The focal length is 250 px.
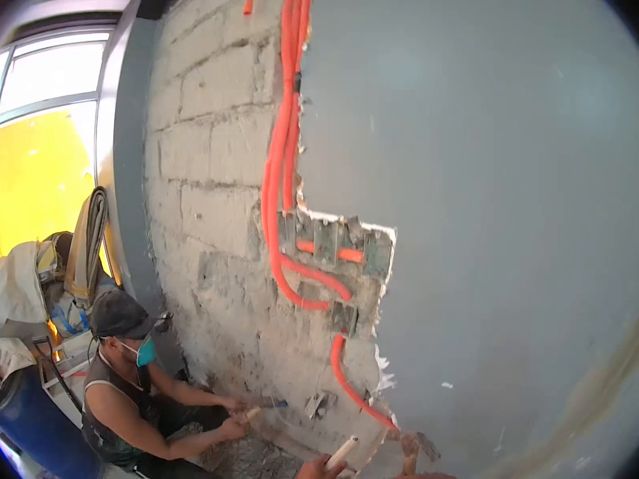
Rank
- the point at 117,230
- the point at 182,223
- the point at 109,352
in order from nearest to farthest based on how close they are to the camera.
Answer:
the point at 109,352 → the point at 182,223 → the point at 117,230

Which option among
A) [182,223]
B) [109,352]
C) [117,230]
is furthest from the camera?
[117,230]

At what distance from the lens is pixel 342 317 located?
22.56 inches

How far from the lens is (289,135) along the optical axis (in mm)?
478

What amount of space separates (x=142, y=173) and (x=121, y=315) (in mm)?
761

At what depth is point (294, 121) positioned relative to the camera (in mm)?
468

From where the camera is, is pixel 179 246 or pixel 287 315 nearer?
pixel 287 315

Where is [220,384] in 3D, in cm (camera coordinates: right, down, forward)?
(-56.1, 81.6, 113.7)

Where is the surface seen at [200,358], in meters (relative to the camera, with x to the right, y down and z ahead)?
(-0.701, 0.692, 1.196)

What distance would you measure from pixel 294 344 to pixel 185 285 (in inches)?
23.08

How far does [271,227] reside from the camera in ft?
1.618

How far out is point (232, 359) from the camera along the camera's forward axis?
3.248ft

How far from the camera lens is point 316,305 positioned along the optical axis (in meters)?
0.605

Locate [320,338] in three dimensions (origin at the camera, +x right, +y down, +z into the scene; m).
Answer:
(0.002, 0.257, 0.605)

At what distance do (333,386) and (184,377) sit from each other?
1.268 m

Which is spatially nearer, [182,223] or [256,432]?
[182,223]

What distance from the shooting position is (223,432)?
2.122ft

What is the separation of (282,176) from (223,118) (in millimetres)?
279

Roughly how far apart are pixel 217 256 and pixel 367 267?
53.2cm

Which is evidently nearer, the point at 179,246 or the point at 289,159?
the point at 289,159

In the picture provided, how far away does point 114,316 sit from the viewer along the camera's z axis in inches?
18.75

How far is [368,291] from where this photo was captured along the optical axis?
48.7cm

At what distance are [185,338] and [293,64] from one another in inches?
56.50
